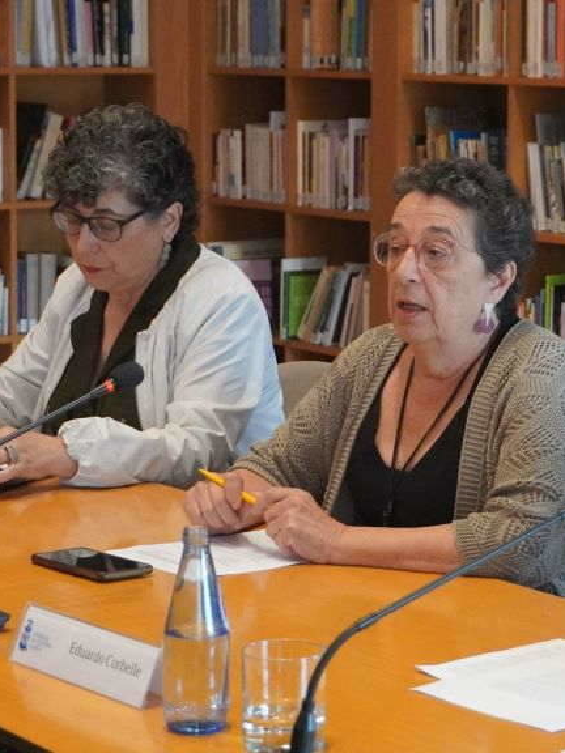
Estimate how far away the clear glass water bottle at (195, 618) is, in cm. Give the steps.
Endpoints: (196, 526), (195, 735)
Real span ≈ 22.4 cm
Span in pixels = sqrt((196 - 195)^2 + (735 - 526)^2) = 209 px
Focal length ≈ 3090 px
Depth = focal length * real span / span in pixels = 3090 * 22.4 / 209 = 331.2 cm
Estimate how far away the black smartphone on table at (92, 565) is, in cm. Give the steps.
Endpoints: (40, 551), (143, 577)
Real span ≈ 15.2 cm
Span in pixels = sqrt((143 - 40)^2 + (577 - 551)^2) = 106 px
Depth = focal length * real span / span in pixels = 3090 * 15.2 / 106 = 443.1 cm
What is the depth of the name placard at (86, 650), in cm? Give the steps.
Endpoints: (17, 632), (158, 681)
Real span ≈ 17.2 cm
Span in pixels = sqrt((158 - 17)^2 + (681 - 632)^2) = 149 px
Depth = focal length * real span / span in pixels = 3090 * 17.2 / 149 = 356.7 cm
